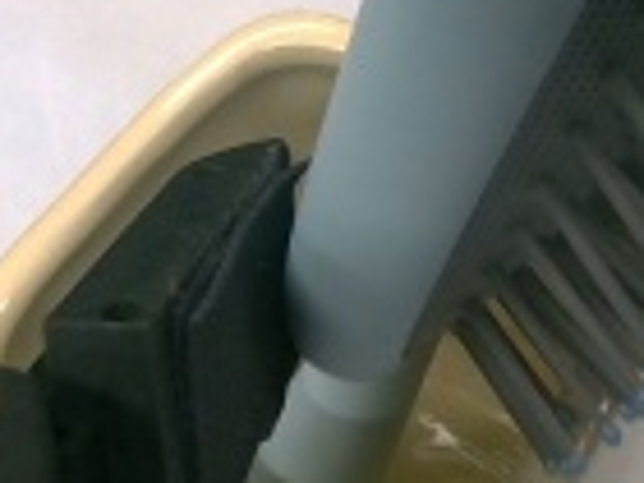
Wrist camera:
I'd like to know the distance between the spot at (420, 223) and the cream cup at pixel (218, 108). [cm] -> 8.8 cm
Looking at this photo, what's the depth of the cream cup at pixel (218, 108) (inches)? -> Maybe 6.3 in.
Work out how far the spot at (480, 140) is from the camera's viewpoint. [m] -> Somewhere near 0.070 m.
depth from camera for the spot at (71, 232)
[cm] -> It's about 14.7 cm away.
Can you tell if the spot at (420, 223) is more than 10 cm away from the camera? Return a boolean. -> false
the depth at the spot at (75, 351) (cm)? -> 7.3 cm or so.
